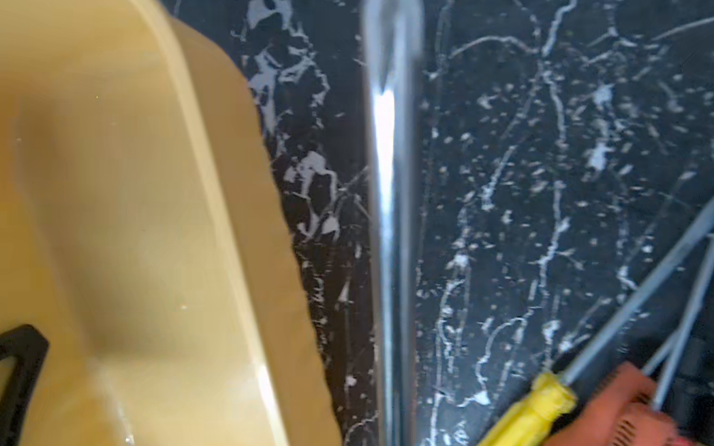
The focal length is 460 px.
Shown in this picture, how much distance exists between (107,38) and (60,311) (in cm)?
13.4

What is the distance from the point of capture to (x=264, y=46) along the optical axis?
261mm

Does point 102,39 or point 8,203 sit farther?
point 8,203

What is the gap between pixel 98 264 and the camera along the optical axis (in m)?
0.255

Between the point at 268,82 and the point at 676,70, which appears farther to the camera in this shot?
the point at 268,82

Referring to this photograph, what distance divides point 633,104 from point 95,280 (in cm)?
26.7

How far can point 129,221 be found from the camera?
24.7 cm

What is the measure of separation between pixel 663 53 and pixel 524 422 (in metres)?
0.142

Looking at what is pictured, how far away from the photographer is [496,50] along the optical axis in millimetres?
201

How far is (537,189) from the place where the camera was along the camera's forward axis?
0.189 meters

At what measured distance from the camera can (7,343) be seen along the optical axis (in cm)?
22.3

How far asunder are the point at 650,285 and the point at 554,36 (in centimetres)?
10.0

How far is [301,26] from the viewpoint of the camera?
25.0cm

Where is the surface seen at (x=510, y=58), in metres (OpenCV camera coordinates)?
(0.066, -0.063, 0.198)

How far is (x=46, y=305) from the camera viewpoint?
25.3 centimetres

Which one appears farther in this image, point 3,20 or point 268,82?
point 268,82

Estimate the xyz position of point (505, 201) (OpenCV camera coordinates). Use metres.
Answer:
(0.065, -0.008, 0.195)
